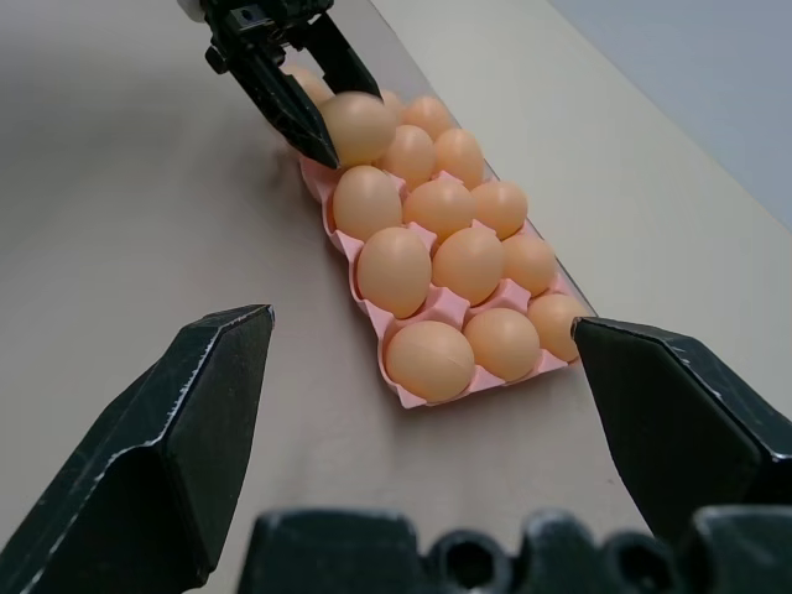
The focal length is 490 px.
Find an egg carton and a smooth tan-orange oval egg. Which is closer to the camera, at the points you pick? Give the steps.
Egg carton: at (443, 306), depth ≈ 25.3 cm
Smooth tan-orange oval egg: at (430, 361), depth ≈ 22.0 cm
Compare the depths: 22.0 < 25.3
Answer: smooth tan-orange oval egg
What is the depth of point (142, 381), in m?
0.066
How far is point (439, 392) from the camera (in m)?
0.222
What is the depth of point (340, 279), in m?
0.287
